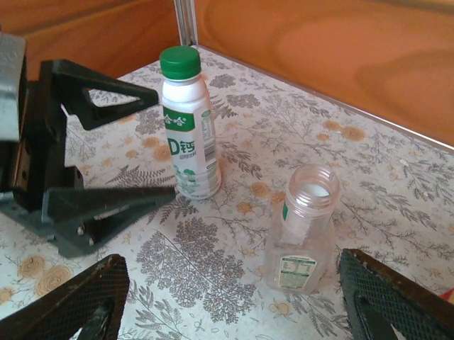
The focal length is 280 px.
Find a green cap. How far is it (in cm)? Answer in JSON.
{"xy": [180, 60], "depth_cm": 26.3}
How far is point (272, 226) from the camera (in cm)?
26.8
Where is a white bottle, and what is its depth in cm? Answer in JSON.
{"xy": [188, 117], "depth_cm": 29.4}
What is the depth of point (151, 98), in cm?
23.5
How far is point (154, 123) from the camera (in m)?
0.528
